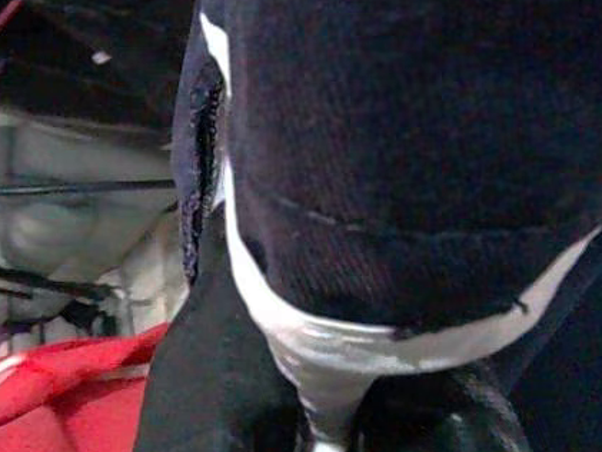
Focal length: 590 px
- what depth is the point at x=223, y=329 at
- 2.4 inches
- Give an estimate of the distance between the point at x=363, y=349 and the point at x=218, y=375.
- 0.6 inches
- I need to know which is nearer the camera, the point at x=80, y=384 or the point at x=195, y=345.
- the point at x=195, y=345
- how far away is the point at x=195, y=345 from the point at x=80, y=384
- 16.6 inches
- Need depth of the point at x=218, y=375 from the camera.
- 2.3 inches
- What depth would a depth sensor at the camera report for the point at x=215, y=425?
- 2.2 inches
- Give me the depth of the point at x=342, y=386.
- 2.3 inches
